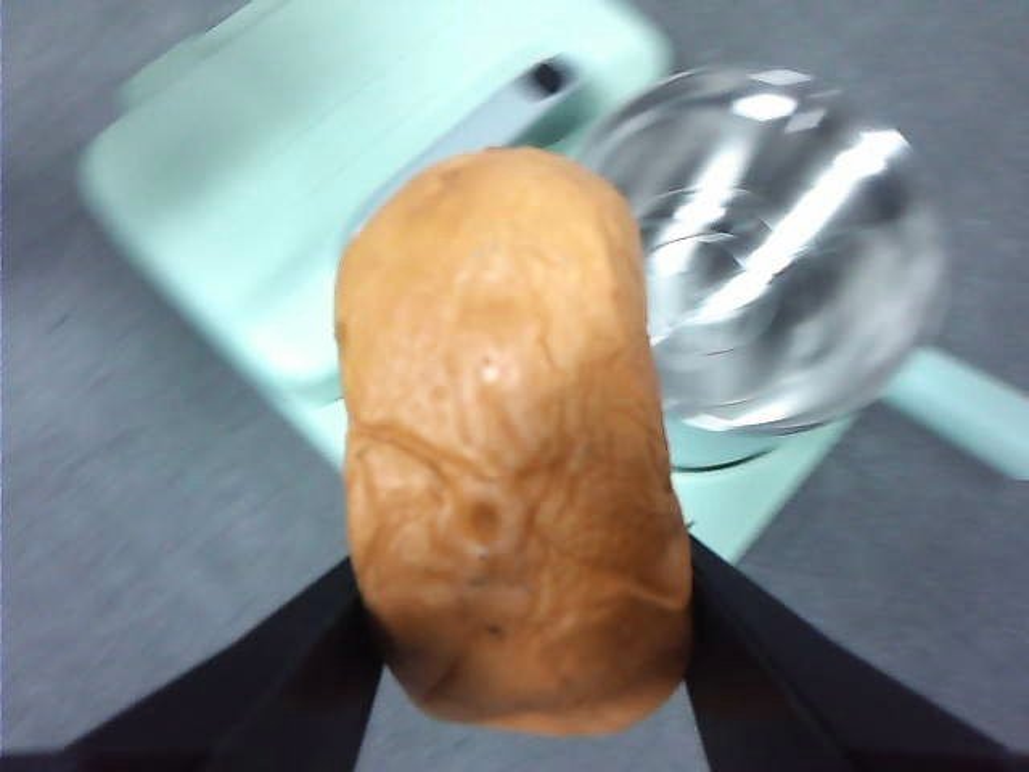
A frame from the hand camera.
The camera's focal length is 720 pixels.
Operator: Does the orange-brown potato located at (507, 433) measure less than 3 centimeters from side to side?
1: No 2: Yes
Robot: 1
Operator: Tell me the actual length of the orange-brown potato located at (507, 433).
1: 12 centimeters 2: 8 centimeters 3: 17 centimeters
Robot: 2
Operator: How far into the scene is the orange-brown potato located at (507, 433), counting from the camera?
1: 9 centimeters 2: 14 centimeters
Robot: 1
